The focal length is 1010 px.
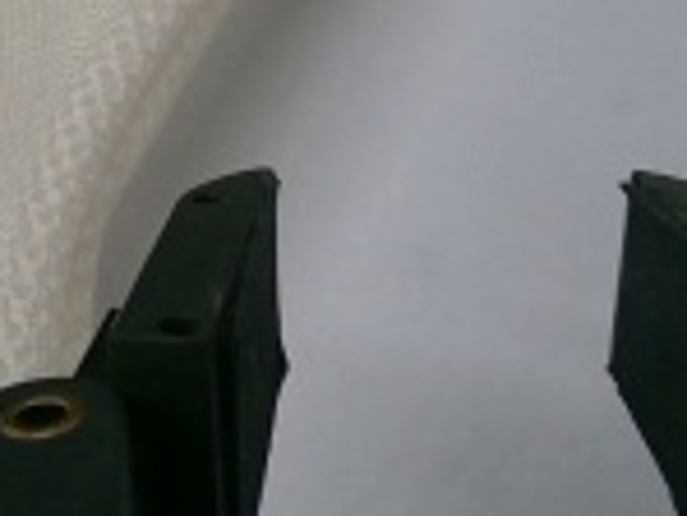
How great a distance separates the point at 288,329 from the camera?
18.4 cm

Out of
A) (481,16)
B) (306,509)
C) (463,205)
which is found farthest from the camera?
(481,16)

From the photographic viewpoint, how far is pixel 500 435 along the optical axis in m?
0.16

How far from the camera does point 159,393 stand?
2.98 inches

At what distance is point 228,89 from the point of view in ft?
0.77

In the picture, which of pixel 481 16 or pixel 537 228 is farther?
pixel 481 16

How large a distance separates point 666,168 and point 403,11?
0.263 ft

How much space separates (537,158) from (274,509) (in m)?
0.08

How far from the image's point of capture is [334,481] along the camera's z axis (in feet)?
0.53

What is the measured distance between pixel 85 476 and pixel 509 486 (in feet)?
0.33

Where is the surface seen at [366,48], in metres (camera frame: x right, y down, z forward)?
(0.005, -0.049, 0.230)

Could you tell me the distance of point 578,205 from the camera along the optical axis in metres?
0.18

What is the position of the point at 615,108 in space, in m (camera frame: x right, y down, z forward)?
(0.054, -0.030, 0.198)

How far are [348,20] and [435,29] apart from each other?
0.076 feet

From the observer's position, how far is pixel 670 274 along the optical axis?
0.09 meters

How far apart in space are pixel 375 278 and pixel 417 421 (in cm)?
3.2

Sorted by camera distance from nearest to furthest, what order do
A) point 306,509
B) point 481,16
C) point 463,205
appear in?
point 306,509, point 463,205, point 481,16

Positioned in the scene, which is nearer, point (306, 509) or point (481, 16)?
point (306, 509)

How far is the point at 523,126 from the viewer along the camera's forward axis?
0.20 meters

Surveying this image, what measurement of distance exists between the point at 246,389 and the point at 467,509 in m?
0.08

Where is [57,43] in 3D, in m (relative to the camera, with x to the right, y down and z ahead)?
(-0.068, -0.051, 0.237)

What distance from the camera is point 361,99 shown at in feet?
0.72
